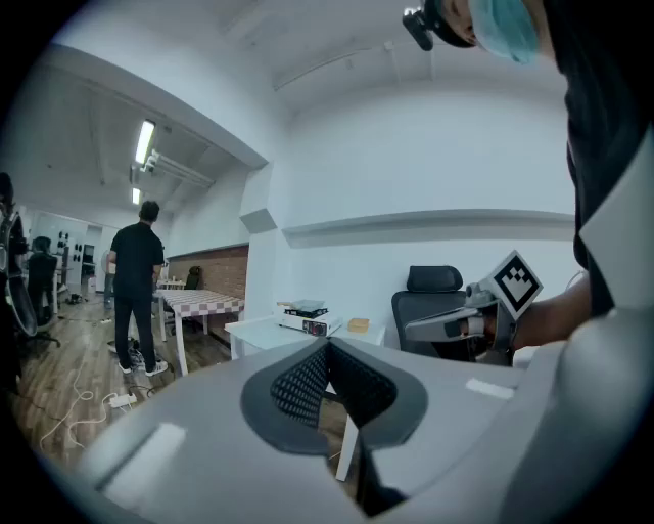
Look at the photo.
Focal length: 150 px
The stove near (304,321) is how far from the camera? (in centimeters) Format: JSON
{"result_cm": 76.4}
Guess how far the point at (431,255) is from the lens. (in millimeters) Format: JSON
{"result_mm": 894}
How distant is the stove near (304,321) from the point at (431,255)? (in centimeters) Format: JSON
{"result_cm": 89.1}
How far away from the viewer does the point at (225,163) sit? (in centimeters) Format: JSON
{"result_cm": 227.6}
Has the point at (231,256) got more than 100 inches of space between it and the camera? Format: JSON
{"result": false}
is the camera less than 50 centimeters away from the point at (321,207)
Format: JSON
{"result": false}
